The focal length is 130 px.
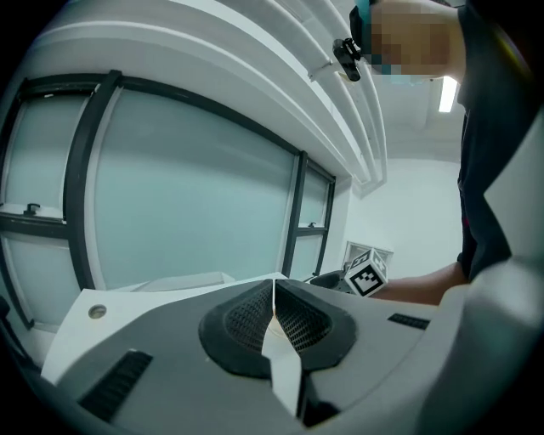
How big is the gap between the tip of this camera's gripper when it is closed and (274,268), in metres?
1.394

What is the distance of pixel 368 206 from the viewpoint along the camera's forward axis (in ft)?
7.752

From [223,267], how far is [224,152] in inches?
35.34

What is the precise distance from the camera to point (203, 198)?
80.0 cm

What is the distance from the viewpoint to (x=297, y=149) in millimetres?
1272

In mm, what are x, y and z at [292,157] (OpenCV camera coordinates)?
(208, -660, 1324)

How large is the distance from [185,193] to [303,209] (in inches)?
50.65

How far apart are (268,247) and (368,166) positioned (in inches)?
78.14

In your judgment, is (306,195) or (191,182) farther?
(306,195)

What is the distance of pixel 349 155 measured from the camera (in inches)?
60.83

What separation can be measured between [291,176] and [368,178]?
6.617ft

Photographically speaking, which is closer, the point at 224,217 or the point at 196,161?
the point at 196,161

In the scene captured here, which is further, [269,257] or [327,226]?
[327,226]

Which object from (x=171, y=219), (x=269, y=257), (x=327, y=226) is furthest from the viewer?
(x=327, y=226)

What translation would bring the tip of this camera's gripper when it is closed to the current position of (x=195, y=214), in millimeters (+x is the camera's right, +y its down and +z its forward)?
(-533, -73, 666)

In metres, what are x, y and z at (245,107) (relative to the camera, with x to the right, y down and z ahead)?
(-0.200, -0.771, 0.721)

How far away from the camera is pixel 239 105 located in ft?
2.317

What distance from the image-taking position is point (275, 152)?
45.58 inches

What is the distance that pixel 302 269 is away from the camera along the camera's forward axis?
6.001 ft

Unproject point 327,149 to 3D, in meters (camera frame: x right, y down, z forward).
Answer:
(0.552, -0.696, 1.171)

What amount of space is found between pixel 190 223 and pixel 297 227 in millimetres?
1030

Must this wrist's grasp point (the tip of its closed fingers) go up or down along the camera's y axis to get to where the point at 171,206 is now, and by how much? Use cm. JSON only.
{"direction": "up", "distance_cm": 12.4}

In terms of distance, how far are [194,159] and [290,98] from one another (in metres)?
0.811

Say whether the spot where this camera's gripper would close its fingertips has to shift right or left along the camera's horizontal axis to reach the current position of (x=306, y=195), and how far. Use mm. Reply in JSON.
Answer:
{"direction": "right", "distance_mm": 407}

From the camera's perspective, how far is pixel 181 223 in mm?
723

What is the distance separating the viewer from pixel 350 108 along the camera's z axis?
2.449 ft

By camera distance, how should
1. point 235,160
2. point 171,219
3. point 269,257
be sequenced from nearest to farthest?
1. point 171,219
2. point 235,160
3. point 269,257
